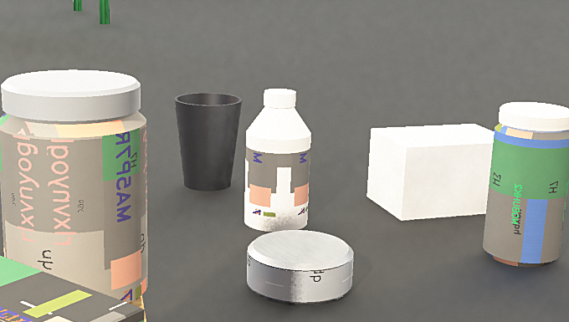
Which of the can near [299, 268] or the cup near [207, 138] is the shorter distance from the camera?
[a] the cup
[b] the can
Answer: b
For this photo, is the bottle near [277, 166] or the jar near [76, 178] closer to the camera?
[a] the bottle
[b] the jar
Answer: b
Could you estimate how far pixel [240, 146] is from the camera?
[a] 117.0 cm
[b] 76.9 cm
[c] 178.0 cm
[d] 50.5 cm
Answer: a
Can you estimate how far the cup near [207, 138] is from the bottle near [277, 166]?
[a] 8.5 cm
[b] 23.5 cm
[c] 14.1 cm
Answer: c
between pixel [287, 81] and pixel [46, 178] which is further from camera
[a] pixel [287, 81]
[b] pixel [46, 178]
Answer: a
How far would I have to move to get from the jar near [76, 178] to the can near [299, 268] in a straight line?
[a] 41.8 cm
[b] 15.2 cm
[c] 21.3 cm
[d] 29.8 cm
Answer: d
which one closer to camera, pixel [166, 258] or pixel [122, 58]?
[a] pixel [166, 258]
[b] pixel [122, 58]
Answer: a
